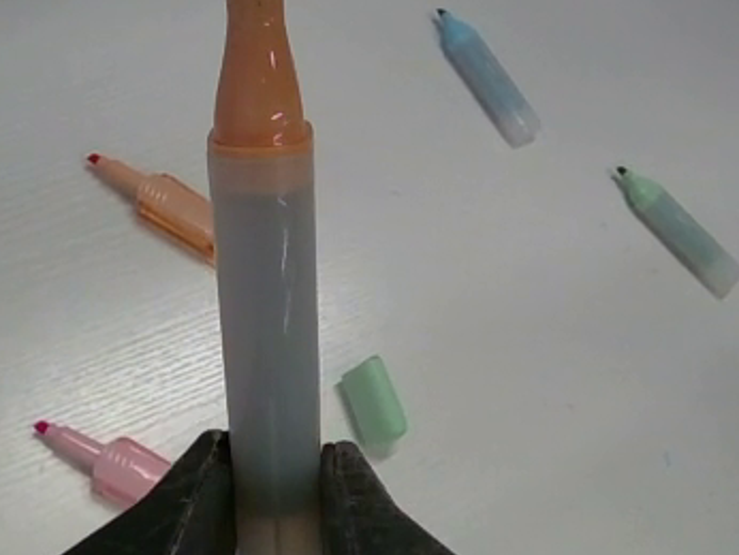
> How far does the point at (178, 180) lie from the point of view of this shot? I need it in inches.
17.1 in
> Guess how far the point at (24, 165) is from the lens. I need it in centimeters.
41.2 cm
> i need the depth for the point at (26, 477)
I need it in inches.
13.5 in
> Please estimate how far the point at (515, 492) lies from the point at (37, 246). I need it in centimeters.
26.8 cm
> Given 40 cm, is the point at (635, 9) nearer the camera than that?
no
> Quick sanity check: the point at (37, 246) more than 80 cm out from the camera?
no
